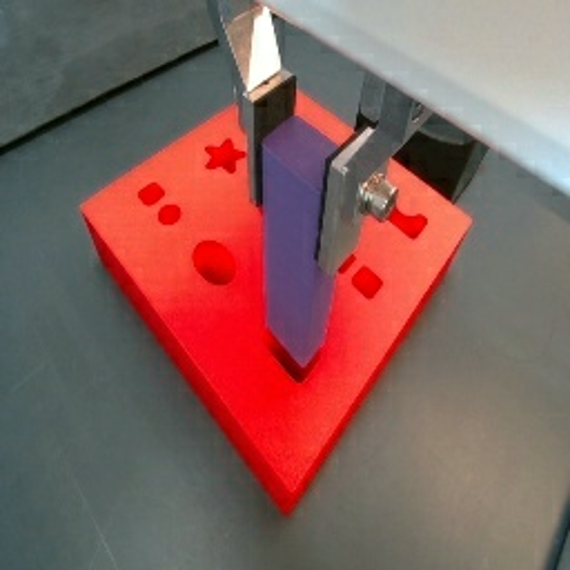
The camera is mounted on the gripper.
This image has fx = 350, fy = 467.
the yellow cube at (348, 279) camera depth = not in frame
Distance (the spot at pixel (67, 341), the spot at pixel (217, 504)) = 15.3 cm
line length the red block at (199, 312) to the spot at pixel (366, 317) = 11.3 cm
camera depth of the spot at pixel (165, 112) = 42.0 cm
